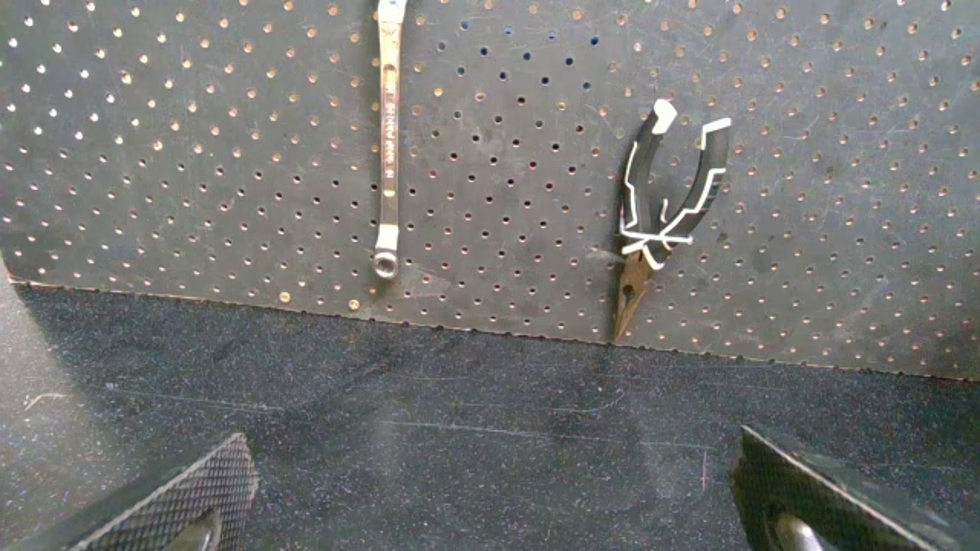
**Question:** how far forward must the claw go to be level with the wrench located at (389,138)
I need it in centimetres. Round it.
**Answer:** Roughly 24 centimetres.

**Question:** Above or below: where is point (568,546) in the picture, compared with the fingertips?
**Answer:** Point (568,546) appears below the fingertips in the picture.

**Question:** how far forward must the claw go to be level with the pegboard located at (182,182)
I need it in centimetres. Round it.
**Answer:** Roughly 25 centimetres.

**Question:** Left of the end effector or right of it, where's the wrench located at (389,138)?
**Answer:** Should be left.

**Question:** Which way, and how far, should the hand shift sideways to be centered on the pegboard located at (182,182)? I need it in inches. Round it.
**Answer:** Looks like 9 inches to the left.

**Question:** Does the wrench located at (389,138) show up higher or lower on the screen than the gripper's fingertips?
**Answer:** In the camera image, the wrench located at (389,138) appears higher than the gripper's fingertips.

